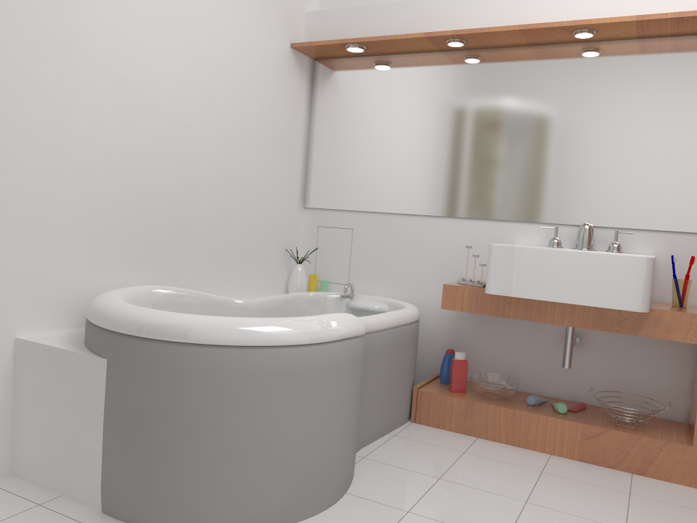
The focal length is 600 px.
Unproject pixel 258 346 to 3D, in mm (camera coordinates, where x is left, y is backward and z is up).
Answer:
(273, -1824, -256)

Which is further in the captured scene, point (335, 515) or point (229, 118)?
point (229, 118)

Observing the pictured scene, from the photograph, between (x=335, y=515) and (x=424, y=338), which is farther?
(x=424, y=338)

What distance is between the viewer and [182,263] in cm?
279

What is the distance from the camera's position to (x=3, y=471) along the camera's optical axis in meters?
2.10

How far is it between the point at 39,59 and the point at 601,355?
8.88 feet

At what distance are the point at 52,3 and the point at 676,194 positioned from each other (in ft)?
8.82

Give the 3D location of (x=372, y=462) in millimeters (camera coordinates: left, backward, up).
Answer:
(-99, -2470, -823)

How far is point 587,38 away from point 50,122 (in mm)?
2380

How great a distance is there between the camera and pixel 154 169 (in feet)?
8.48

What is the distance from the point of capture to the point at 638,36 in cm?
279

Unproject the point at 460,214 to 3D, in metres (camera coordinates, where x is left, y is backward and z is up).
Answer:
(-0.60, -3.24, 0.25)

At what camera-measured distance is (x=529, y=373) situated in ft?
10.2

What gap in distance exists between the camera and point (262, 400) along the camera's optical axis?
183 centimetres

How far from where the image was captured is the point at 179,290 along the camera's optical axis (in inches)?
101

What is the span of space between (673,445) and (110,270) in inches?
94.7

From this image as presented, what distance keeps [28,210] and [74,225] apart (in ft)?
0.63

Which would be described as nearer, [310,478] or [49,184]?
[310,478]

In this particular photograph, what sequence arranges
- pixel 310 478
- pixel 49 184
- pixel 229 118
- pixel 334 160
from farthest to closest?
pixel 334 160 > pixel 229 118 > pixel 49 184 > pixel 310 478

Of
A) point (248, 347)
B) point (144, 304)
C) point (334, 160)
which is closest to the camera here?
point (248, 347)

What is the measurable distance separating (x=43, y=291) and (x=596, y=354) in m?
2.46

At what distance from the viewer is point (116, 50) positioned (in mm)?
2350

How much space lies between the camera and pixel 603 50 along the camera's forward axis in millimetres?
2895
